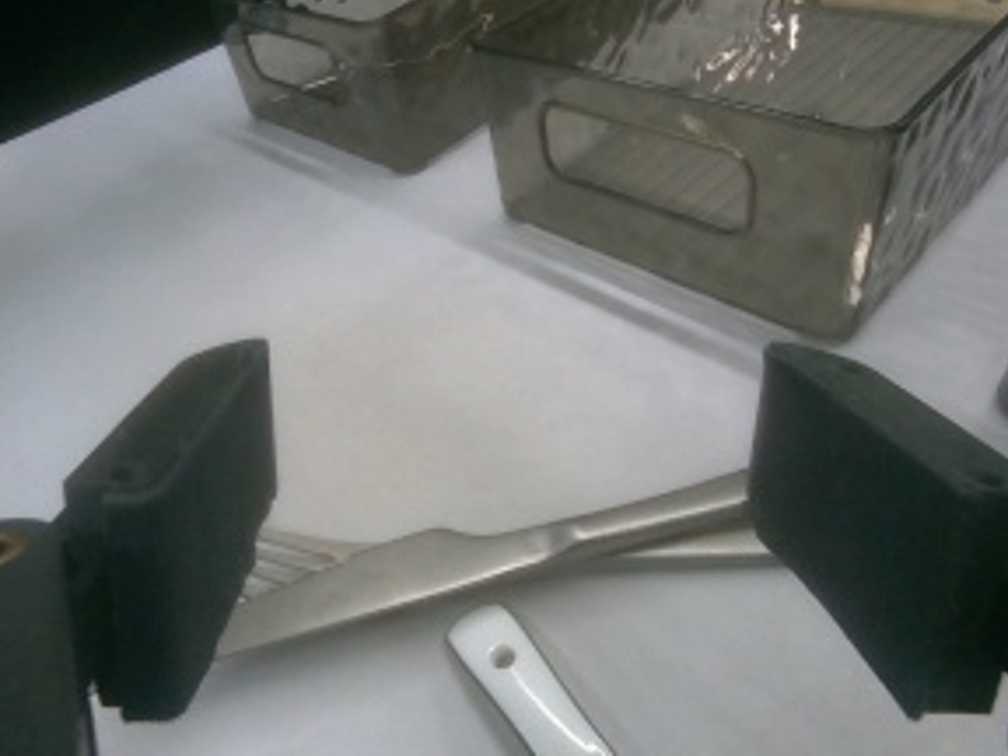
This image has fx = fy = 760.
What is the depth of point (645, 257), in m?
0.281
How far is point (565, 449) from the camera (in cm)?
23.3
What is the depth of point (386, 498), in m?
0.232
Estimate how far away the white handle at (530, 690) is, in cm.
16.5
